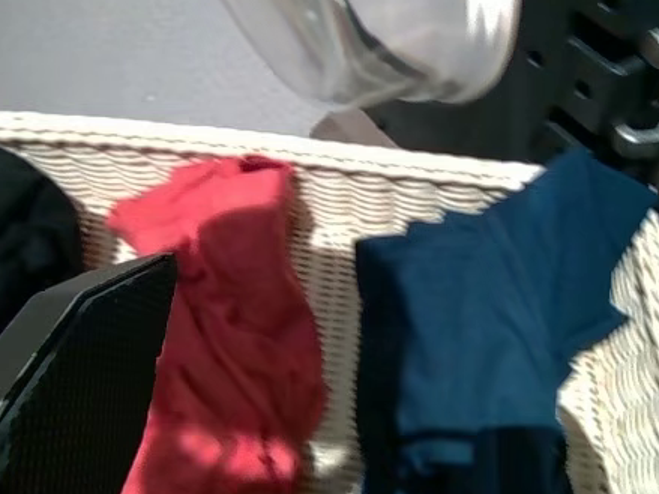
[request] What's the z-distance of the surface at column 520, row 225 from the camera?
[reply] about 27.3 cm
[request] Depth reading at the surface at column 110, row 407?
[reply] about 8.5 cm
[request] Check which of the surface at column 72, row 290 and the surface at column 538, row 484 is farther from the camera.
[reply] the surface at column 538, row 484
